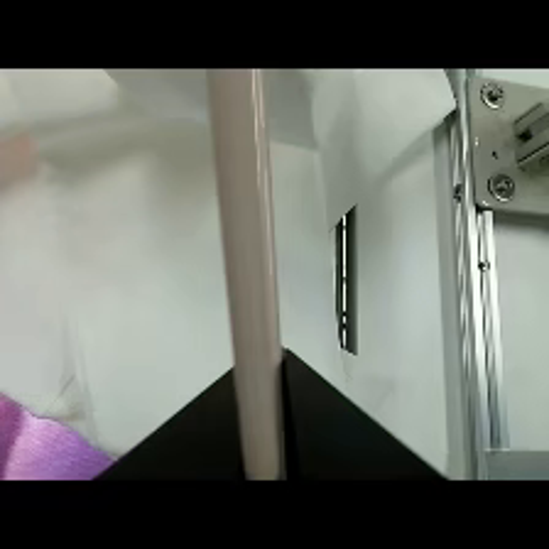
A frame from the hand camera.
Prompt: I'd like the distance from the camera to the spot at 498,234. Round it.
Response: 40 cm

Prompt: quick check: the spot at 82,334 or the spot at 336,180 closer to cam?
Response: the spot at 82,334

Prompt: Where along the depth axis is the spot at 153,189, counting from the camera? Round it.
Response: 34 cm

Prompt: how far away is the spot at 422,194 from the camera in this shot
Round it.
Response: 39 cm

Prompt: distance from camera to the spot at 55,314? Round it.
Response: 31 cm

